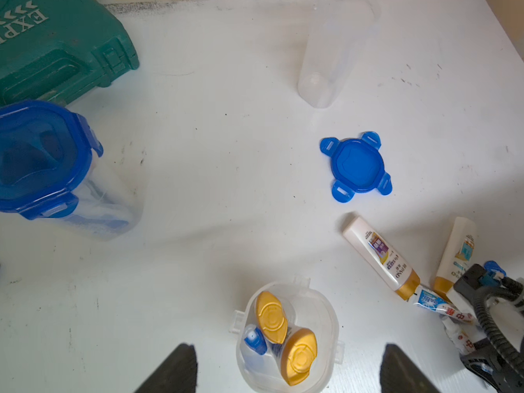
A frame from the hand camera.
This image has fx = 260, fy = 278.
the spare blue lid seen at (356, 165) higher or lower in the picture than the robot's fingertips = higher
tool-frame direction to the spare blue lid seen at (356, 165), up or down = down
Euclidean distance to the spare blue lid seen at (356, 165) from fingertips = 344 millimetres
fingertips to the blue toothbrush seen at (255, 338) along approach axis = 81 millimetres
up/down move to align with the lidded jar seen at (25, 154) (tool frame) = up 28 millimetres
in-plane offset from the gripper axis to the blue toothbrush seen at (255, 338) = left 27 millimetres, down 94 millimetres
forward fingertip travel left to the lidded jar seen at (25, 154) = 153 millimetres
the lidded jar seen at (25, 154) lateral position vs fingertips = left 221 millimetres
